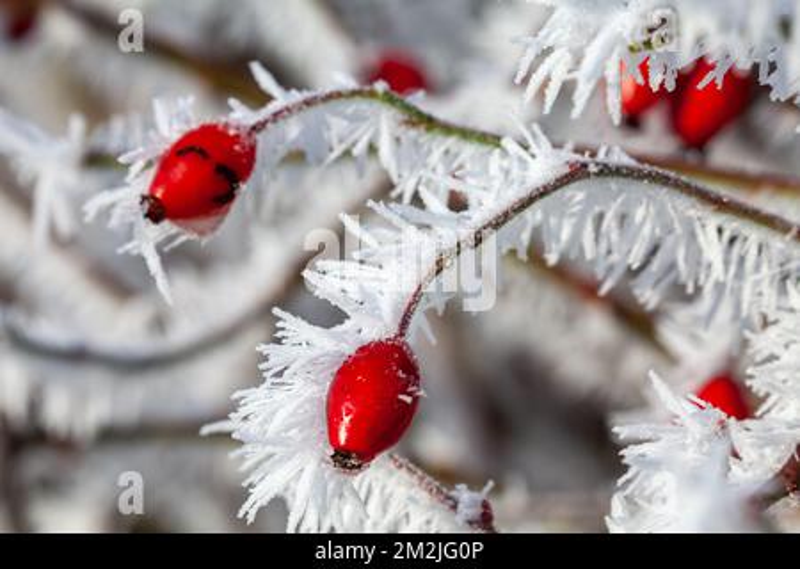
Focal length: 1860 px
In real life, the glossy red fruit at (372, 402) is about 1.8cm long.
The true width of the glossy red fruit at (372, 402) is 1.1cm.
